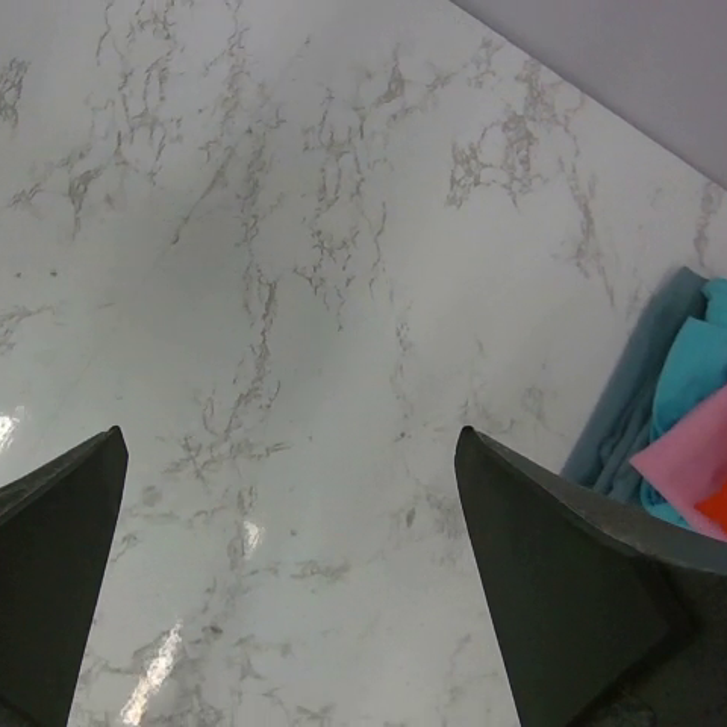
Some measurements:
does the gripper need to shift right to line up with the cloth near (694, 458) yes
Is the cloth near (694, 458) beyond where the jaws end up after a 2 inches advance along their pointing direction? yes
